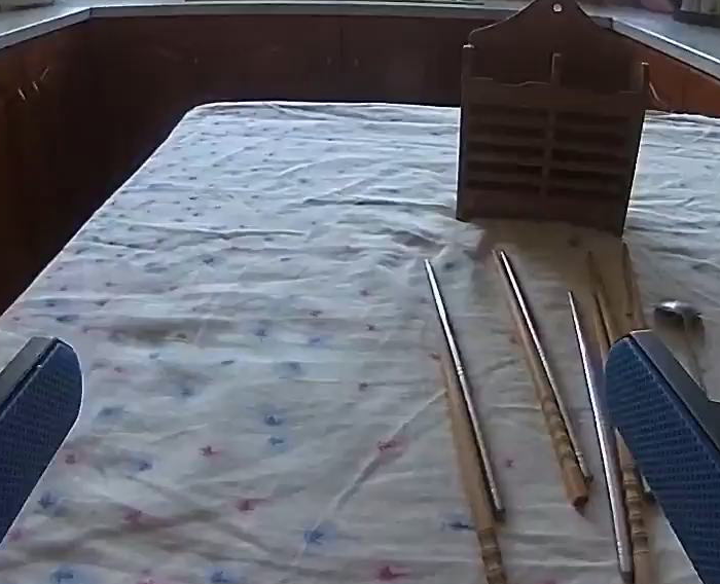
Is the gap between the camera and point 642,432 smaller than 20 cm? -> Yes.
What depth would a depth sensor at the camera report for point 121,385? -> Maybe 31.8 cm.
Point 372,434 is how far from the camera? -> It's 29.8 cm away.
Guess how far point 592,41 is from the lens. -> Estimated at 47.3 cm.
